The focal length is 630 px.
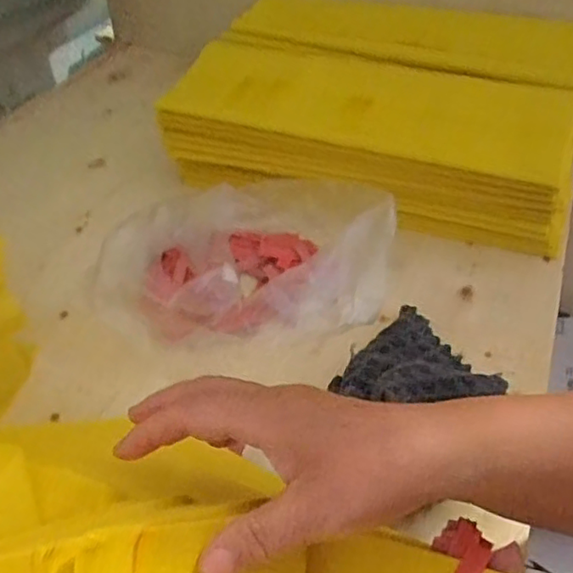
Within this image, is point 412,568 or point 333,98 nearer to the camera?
point 412,568

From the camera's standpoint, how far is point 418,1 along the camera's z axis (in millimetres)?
747

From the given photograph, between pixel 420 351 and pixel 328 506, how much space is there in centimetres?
22.2

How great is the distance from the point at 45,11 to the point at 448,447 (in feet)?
2.834

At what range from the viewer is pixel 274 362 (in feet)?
1.524

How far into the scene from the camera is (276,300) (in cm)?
46.3

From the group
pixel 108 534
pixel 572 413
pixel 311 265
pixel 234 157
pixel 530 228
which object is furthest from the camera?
pixel 234 157

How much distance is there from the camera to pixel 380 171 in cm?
54.0

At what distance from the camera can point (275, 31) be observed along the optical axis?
66.9 cm

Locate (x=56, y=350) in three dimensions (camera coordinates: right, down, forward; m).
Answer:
(-0.175, 0.049, 0.499)

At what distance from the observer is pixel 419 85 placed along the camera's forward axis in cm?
58.4

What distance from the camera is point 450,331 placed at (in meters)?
0.481

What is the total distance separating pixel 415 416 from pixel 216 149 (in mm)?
380

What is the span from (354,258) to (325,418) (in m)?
0.208

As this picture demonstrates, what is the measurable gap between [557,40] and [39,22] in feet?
2.226

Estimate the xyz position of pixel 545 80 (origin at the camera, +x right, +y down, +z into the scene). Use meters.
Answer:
(0.243, -0.193, 0.578)

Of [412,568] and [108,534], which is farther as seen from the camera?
[412,568]

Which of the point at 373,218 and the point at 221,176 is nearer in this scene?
the point at 373,218

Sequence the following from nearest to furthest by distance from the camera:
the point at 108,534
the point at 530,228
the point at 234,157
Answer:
the point at 108,534
the point at 530,228
the point at 234,157

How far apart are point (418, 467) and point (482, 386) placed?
6.98 inches

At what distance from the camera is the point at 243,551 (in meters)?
0.254

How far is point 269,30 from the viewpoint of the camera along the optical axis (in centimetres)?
67.0

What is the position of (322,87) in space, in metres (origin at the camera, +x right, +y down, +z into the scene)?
(0.034, -0.187, 0.593)
